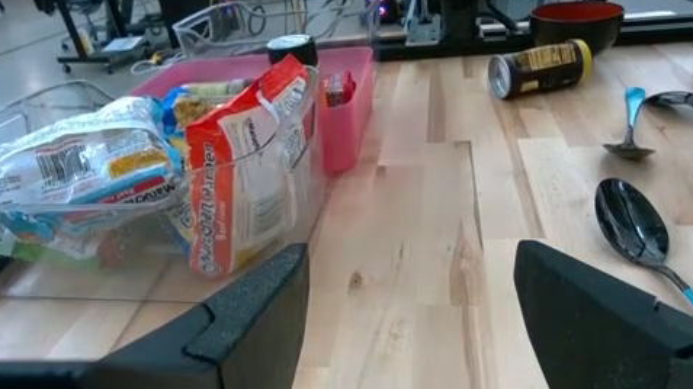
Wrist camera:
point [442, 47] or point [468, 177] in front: Point [468, 177]
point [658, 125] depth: 43.4 cm
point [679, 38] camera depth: 63.2 cm
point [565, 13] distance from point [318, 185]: 46.3 cm
